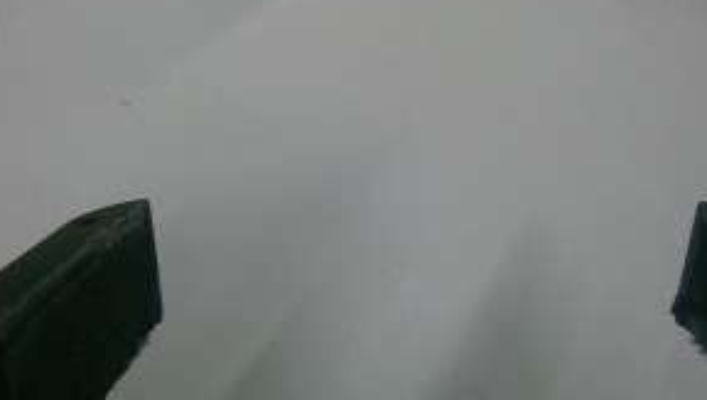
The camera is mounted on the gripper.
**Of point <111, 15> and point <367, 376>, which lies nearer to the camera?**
point <367, 376>

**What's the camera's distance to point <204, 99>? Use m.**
0.174

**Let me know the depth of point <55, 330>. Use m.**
0.063

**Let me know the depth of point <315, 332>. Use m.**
0.134

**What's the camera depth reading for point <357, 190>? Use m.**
0.159

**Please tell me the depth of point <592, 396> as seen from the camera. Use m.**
0.130

